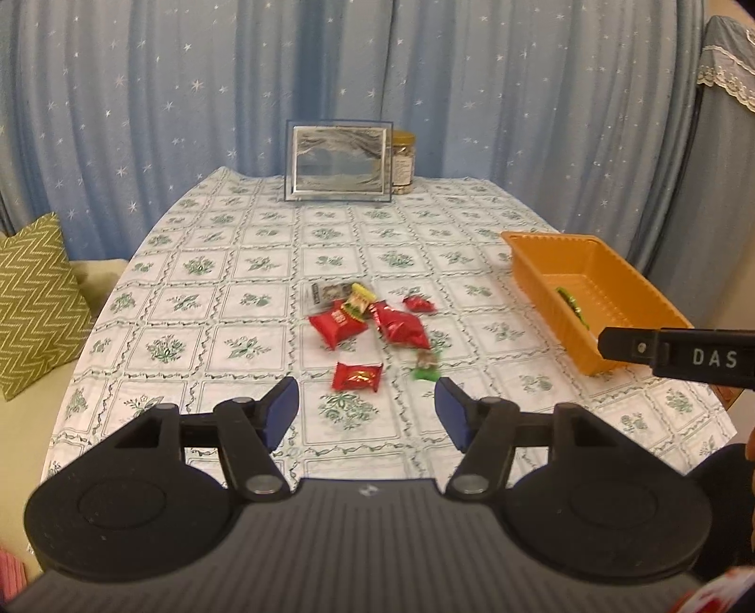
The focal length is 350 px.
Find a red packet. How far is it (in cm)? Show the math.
Position in the image: (349, 377)
Edge pixels: (333, 376), (380, 378)
Size in the image = √((380 - 333)² + (378 - 376)²) = 47 px
True size ≈ 4.5 cm
Distance from the camera = focal length · true size / size in the image = 350 · 4.5 / 47 = 33.5 cm
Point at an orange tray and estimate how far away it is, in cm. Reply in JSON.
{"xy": [612, 294], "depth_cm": 46.8}
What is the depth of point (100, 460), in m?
0.055
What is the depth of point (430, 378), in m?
0.344
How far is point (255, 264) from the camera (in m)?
0.497
